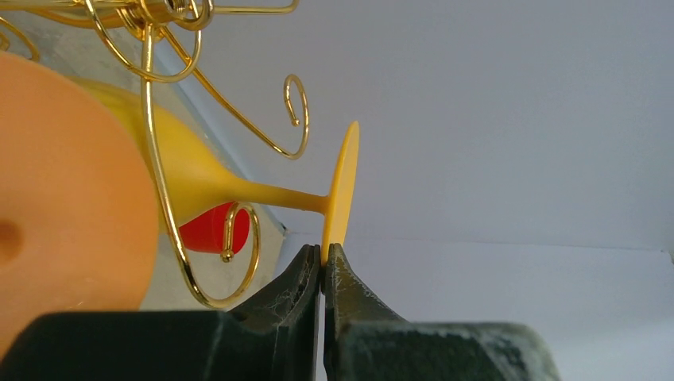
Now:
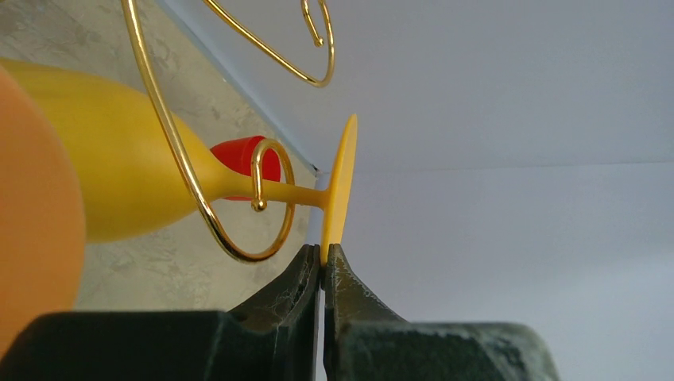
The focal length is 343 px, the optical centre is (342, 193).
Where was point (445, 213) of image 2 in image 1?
[407, 281]
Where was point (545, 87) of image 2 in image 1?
[497, 173]
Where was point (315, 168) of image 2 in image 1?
[283, 227]
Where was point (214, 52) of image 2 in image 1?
[201, 111]
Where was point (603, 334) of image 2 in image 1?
out of view
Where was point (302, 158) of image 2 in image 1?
[272, 217]
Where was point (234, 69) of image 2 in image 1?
[216, 127]
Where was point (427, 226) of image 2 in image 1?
[388, 294]
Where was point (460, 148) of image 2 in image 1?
[423, 220]
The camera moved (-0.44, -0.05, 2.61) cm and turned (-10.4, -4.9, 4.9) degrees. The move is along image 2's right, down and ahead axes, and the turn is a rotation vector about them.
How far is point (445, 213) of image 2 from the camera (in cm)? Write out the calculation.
In image 1: (407, 281)
Lens distortion: small
Corrected for the turn = (407, 281) rotated by (10.4, 4.9, -4.9) degrees = (440, 211)
Parallax in x = 440 - 445 = -5 px, too small to triangulate
Depth ≈ 84.0 cm
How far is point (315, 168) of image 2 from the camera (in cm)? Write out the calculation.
In image 1: (283, 227)
Lens distortion: small
Corrected for the turn = (283, 227) rotated by (10.4, 4.9, -4.9) degrees = (313, 168)
Parallax in x = 313 - 315 = -2 px, too small to triangulate
Depth ≈ 96.8 cm
